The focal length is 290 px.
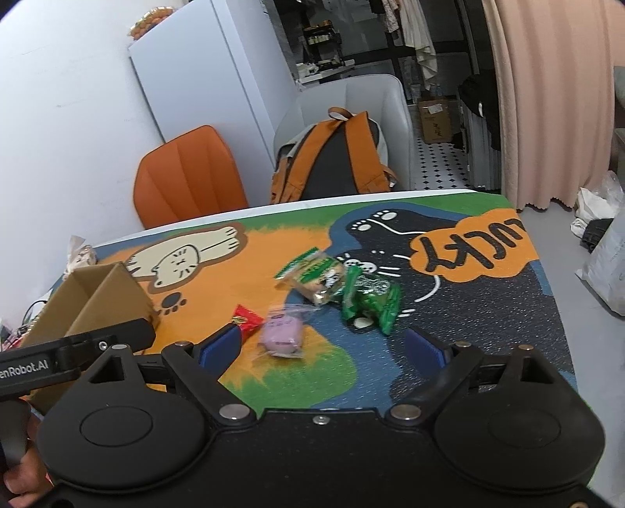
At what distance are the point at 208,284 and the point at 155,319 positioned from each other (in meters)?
0.088

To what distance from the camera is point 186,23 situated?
0.753 meters

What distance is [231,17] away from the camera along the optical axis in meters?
0.745

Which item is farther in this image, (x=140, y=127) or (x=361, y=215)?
(x=140, y=127)

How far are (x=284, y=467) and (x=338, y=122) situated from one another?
79.8 centimetres

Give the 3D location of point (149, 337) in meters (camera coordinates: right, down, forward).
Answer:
(-0.097, 0.045, 0.141)

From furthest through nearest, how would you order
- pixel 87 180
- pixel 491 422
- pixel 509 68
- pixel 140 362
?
1. pixel 509 68
2. pixel 87 180
3. pixel 140 362
4. pixel 491 422

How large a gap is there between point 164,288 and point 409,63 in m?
3.089

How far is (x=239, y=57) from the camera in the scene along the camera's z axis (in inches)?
33.36

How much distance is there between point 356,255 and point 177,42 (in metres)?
1.139

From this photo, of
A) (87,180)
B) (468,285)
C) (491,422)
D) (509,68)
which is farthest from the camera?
(509,68)

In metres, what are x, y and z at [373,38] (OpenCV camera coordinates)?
(0.545, -2.240, 2.342)

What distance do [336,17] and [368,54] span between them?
1.794ft

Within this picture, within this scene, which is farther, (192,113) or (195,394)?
(192,113)

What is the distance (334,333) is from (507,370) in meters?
0.195

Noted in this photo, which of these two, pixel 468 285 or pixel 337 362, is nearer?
pixel 337 362

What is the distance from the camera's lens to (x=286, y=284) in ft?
1.076

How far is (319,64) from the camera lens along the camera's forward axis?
232.4cm

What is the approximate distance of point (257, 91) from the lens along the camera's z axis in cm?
92.9

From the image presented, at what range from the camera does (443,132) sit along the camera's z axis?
2.355 m

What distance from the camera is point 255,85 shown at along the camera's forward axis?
0.915 metres

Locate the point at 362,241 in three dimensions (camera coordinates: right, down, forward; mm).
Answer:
(51, -19, 352)

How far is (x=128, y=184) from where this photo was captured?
0.980 m
